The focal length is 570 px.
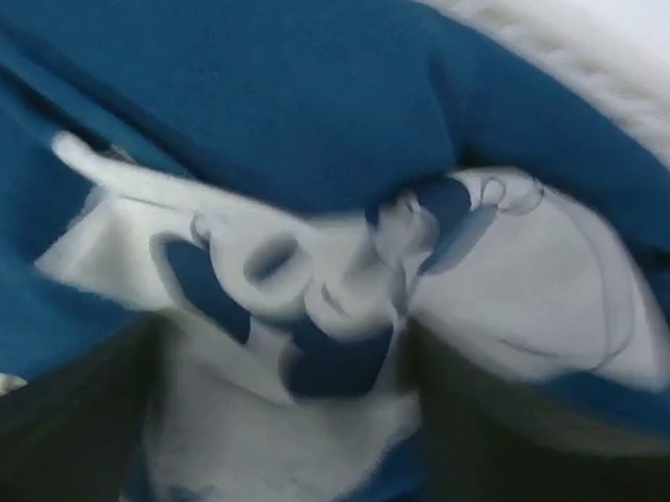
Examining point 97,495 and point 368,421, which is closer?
point 97,495

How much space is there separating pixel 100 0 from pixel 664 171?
0.433 feet

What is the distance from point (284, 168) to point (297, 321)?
0.04 meters

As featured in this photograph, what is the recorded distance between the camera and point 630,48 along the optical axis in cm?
10.6

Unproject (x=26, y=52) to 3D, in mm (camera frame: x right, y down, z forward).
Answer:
(-68, -44, 122)

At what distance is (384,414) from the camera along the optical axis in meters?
0.14

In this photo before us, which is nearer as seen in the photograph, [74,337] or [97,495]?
[97,495]

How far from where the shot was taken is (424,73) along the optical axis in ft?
0.37

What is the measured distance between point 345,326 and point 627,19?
81 mm

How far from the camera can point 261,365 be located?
0.13 metres

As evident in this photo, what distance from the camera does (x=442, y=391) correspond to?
0.335ft

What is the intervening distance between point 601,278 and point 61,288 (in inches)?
4.99

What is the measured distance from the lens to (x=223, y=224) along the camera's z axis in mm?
125

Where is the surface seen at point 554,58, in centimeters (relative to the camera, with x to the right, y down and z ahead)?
(4.3, -3.8, 11.3)

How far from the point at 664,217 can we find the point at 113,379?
13.1cm

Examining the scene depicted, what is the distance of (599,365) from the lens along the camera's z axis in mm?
141

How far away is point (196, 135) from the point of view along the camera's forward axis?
0.13 meters

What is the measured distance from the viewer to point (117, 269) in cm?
12.7

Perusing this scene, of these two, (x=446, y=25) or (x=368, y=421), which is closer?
(x=446, y=25)

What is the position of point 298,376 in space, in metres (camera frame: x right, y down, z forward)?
(-0.009, 0.030, 0.134)

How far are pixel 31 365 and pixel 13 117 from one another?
0.06 metres
